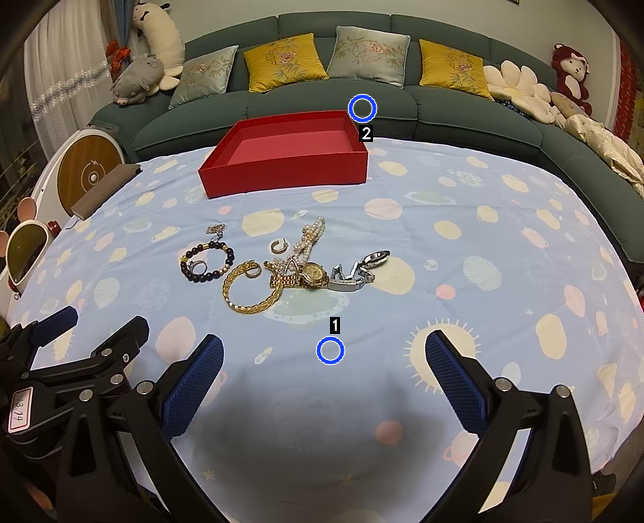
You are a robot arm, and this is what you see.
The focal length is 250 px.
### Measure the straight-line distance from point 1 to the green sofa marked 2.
approx 934 mm

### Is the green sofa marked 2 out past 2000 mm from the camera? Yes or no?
no

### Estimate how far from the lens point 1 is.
Point 1 sits about 184 mm away.

